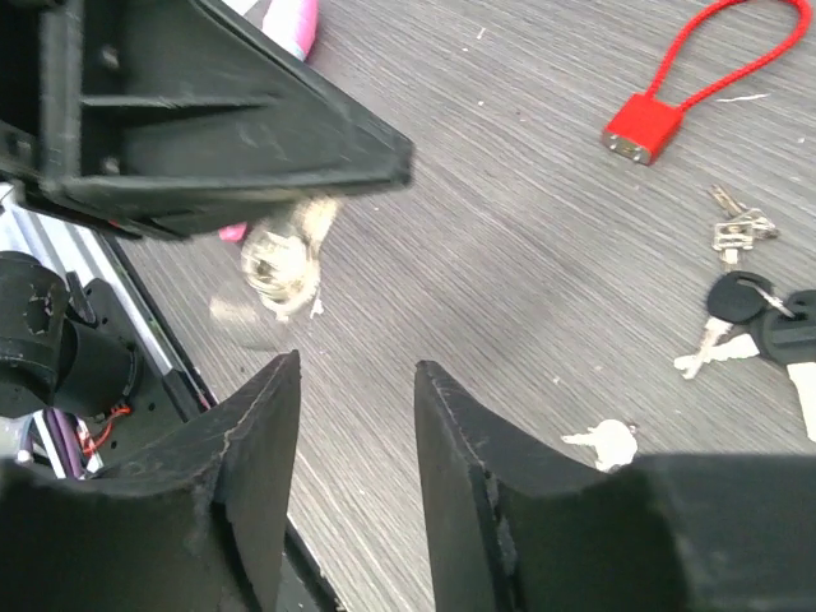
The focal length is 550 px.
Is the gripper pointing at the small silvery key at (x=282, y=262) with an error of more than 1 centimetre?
Yes.
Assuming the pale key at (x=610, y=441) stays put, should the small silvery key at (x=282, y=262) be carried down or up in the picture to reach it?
Down.
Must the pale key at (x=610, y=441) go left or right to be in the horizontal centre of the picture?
Left.
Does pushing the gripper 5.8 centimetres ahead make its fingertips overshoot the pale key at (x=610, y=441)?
Yes.
